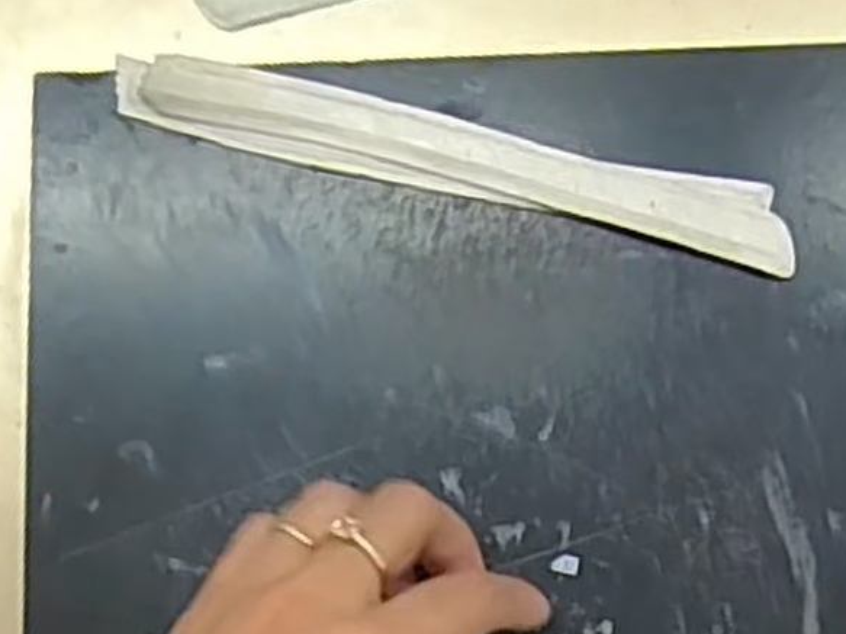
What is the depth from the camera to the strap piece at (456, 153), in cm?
35.4
